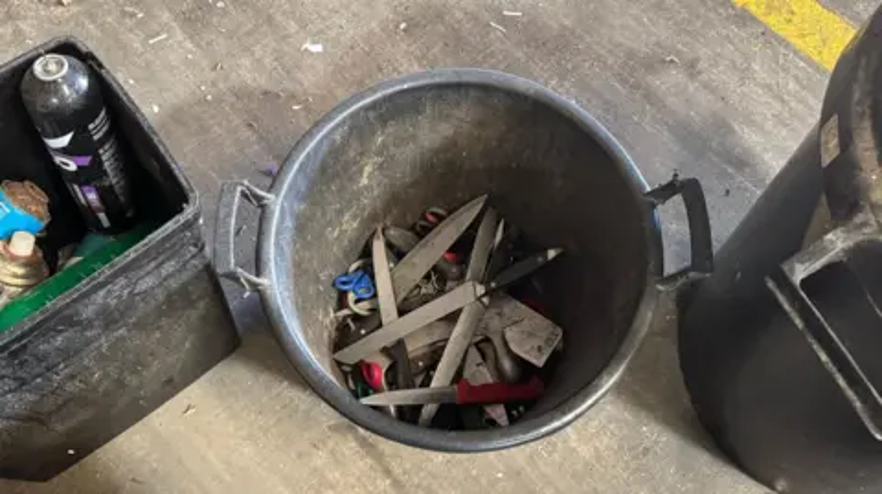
1 m wide hole, the black plastic container near (x=454, y=169) pass or not
Answer yes or no.

yes

Tell me how wide the aerosol spray can near (x=79, y=138) is. [m]

0.08 m

What's the biggest dimension of the rusty blade near (x=467, y=313)? [m]

0.29 m

How long is the knife near (x=441, y=307), measured along its longest visible side? [m]

0.33 m

